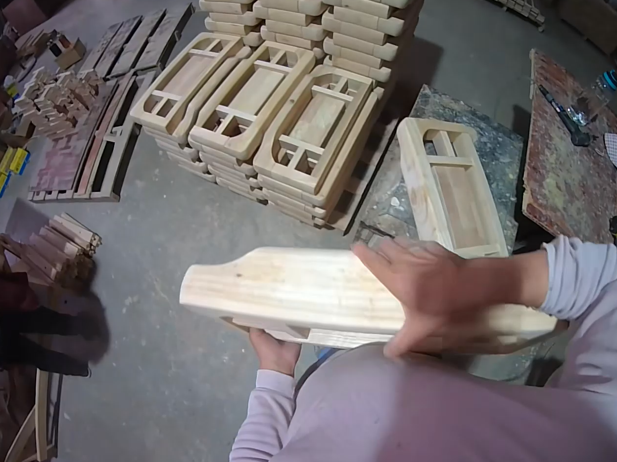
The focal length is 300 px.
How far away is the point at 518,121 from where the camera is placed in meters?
1.622

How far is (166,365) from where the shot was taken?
123.5cm

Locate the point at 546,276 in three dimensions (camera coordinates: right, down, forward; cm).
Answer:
(22.6, 4.2, 21.9)

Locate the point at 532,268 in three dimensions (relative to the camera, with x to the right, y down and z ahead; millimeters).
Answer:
(210, 34, 224)

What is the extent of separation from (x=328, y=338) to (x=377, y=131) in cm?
121.0

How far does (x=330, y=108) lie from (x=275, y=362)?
880 mm

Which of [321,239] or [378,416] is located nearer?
[378,416]

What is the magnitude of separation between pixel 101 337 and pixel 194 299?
1406 millimetres

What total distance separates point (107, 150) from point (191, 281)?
1631 mm

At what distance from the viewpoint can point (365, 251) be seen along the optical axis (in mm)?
338

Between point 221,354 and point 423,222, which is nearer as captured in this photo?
point 423,222

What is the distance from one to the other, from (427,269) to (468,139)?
70.3cm

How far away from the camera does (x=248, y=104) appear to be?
0.980 meters

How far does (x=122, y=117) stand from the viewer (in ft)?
5.279

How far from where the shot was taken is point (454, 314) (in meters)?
0.261

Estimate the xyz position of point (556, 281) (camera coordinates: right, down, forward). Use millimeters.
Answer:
(235, 46, 210)

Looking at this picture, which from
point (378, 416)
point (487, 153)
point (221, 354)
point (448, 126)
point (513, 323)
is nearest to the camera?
point (378, 416)

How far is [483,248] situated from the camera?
69.1 centimetres

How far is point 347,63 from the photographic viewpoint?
3.361ft

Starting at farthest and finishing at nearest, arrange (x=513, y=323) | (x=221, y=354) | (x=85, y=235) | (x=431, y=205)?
1. (x=85, y=235)
2. (x=221, y=354)
3. (x=431, y=205)
4. (x=513, y=323)

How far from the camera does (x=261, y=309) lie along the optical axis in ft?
1.163

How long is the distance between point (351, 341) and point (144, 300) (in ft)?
4.049

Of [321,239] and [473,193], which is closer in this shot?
[473,193]
